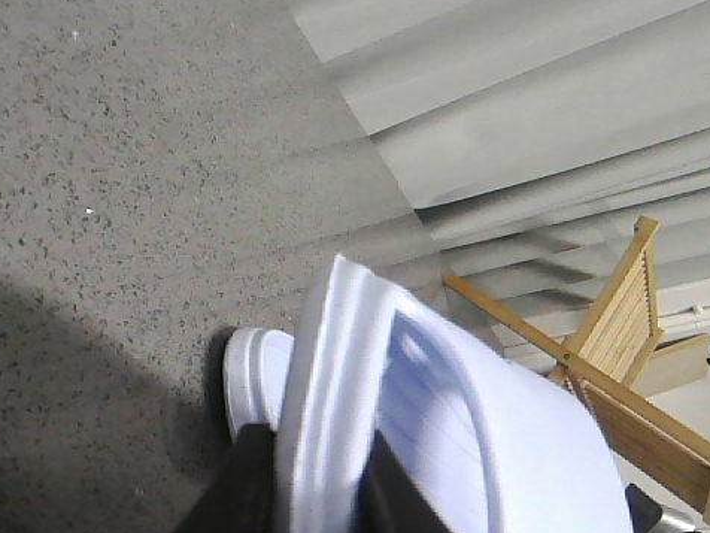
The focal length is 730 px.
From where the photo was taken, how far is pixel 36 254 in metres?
0.256

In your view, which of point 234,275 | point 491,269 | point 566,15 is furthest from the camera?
point 491,269

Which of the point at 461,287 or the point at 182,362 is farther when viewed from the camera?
the point at 461,287

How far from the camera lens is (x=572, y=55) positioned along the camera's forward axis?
0.758 metres

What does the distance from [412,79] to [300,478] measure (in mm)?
657

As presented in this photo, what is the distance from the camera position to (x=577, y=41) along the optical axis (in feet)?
2.274

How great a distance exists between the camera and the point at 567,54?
2.347 ft

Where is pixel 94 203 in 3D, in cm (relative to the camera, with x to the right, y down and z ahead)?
(-10.7, -2.6, 29.6)

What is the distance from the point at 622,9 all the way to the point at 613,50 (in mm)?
79

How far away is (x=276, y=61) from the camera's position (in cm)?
55.8

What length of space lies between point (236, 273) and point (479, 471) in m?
0.264

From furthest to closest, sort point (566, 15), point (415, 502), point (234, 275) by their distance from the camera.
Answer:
point (566, 15)
point (234, 275)
point (415, 502)

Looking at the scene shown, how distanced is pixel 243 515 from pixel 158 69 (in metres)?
0.331

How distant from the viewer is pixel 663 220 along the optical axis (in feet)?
3.482

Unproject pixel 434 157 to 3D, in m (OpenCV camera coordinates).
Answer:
(0.091, -0.124, 0.848)

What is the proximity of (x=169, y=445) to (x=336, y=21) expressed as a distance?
43.9 cm

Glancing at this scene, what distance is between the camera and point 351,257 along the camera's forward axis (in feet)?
2.053

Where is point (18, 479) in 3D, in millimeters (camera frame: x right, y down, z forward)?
(-105, 67, 225)

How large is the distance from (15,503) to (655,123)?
79.3 cm

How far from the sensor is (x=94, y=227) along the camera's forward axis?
0.959 ft

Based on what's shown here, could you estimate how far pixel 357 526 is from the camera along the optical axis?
92mm

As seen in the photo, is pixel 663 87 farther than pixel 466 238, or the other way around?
pixel 466 238
